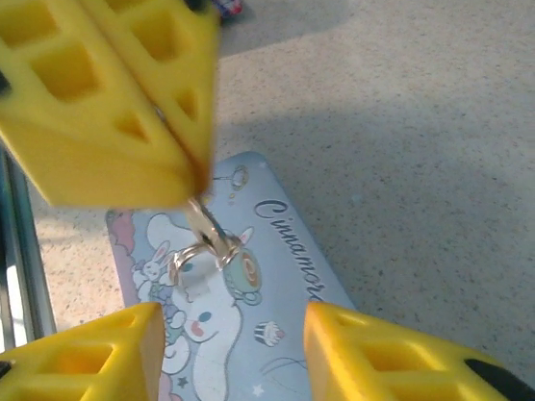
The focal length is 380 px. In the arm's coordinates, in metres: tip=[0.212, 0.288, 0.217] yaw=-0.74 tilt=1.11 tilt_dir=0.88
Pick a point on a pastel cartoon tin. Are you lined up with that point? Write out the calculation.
Pastel cartoon tin: at (305, 285)
Where the gripper would land if it went straight down: (262, 396)
Offset right in the image ≈ 0.030 m
Offset up in the image ≈ 0.058 m
Image right, in the arm's axes = (cos(yaw), sin(yaw)) = (cos(-0.74), sin(-0.74)) = (0.738, -0.674)
Image up, in the arm's axes = (-sin(yaw), cos(yaw)) = (0.674, 0.738)
Move = offset right * image right + offset up * image up = 0.030 * (0.738, -0.674) + 0.058 * (0.674, 0.738) = (0.061, 0.023) m
Target = tip + move = (0.212, 0.288) + (0.061, 0.023) = (0.273, 0.311) m
Length of the move = sqrt(0.061^2 + 0.023^2) = 0.065 m
Lined up (within 0.02 m)? 0.065 >= 0.02, so no
